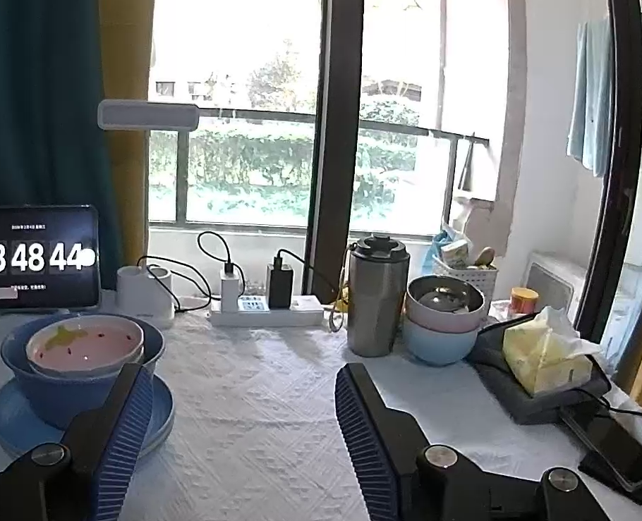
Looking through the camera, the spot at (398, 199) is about 246 cm away.
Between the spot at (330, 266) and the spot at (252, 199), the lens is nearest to the spot at (330, 266).
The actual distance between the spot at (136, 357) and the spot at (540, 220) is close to 264 cm.
